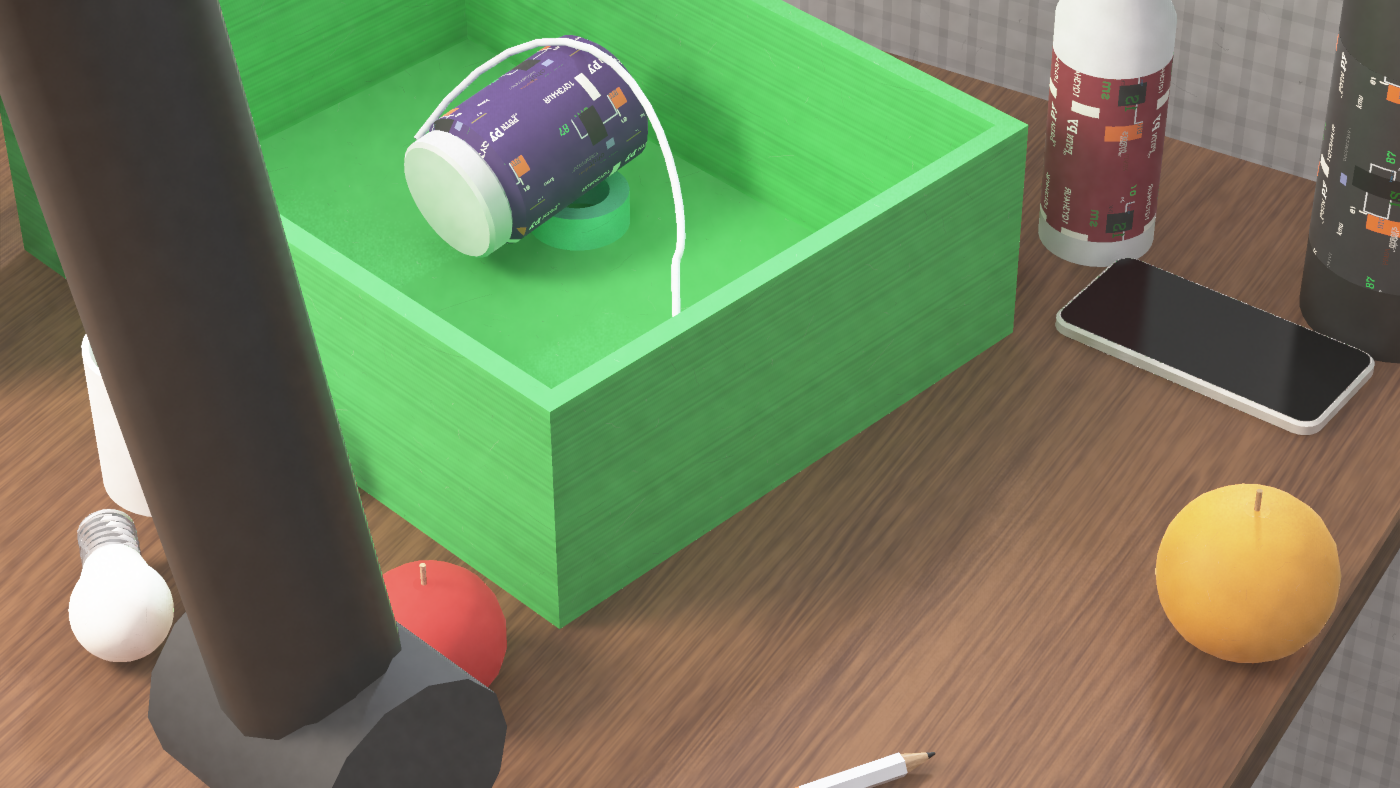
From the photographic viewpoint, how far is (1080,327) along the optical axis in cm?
144.7

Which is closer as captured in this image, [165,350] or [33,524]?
[165,350]

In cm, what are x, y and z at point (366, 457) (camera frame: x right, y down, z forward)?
(-15.0, 2.9, 135.1)

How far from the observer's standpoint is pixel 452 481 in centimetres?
130.3

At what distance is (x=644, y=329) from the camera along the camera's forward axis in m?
1.46

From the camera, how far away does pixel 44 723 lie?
1249 millimetres

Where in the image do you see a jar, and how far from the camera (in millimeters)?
(525, 148), 1444 millimeters

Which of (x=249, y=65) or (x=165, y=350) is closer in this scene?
(x=165, y=350)

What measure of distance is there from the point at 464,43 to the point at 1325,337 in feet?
1.69

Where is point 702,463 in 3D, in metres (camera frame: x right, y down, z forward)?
(0.001, 0.031, 1.315)

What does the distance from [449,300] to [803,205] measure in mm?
187

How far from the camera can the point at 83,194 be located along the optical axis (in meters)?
0.86

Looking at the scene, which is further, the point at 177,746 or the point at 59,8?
the point at 177,746

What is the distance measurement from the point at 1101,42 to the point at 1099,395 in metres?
0.17

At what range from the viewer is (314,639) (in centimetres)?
100.4

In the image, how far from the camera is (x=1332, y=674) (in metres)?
2.14

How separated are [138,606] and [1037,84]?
0.92m

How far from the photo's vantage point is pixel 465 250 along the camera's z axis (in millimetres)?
1474
